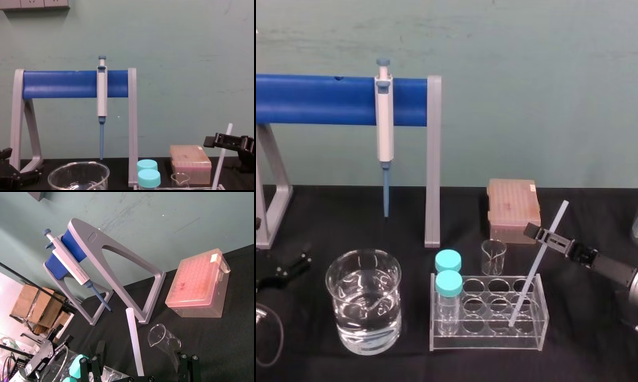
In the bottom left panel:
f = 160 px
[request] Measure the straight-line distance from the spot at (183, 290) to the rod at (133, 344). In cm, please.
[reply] 16.5
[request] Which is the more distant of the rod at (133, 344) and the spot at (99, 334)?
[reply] spot at (99, 334)
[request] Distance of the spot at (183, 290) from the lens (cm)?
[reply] 27.9
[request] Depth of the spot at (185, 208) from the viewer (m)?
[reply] 0.560
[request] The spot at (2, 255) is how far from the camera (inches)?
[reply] 64.1
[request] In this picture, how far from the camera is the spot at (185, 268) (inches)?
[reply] 12.4
